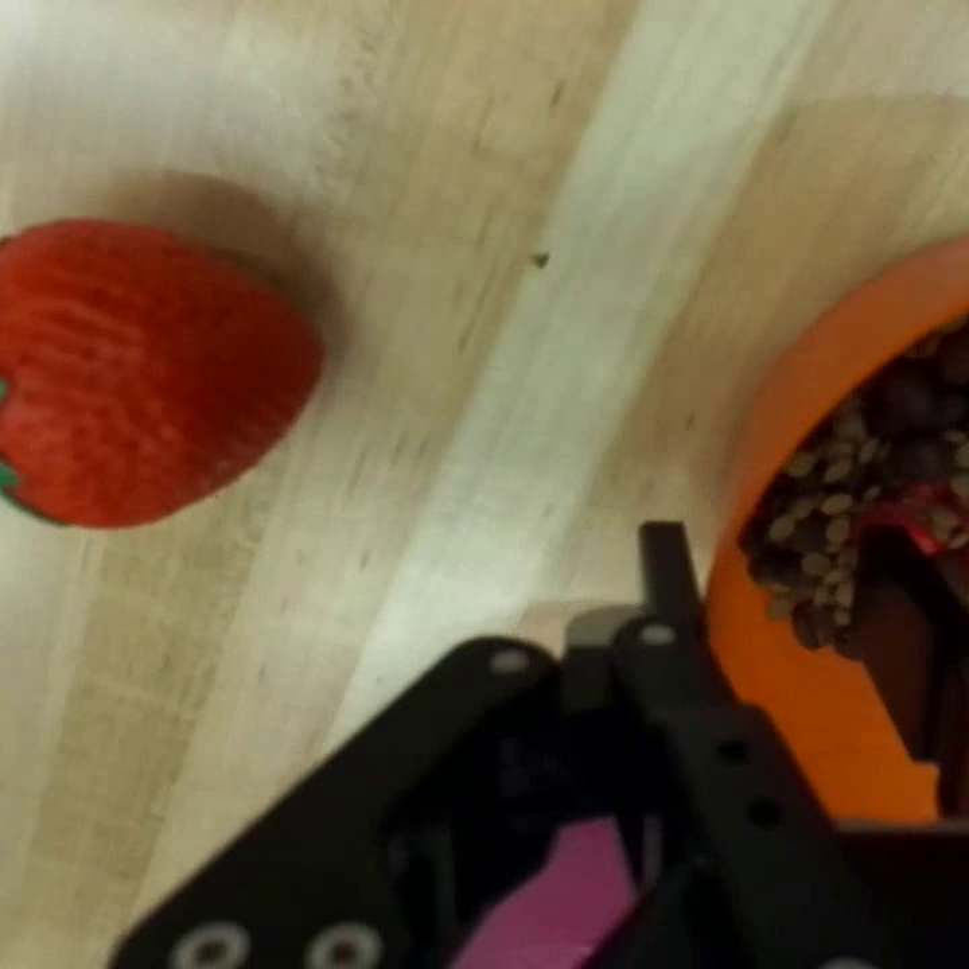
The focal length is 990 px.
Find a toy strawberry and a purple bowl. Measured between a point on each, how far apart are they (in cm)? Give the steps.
Toy strawberry: at (132, 377), depth ≈ 13.1 cm
Purple bowl: at (556, 901), depth ≈ 18.5 cm
Gap in the image plane ≈ 10.7 cm
Depth gap = 18.5 - 13.1 = 5.4 cm
Total distance = sqrt(gap in the image plane^2 + depth gap^2) = sqrt(10.7^2 + 5.4^2) = 12.0 cm
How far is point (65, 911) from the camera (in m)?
0.239
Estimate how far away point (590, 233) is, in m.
0.164
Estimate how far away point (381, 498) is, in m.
0.186
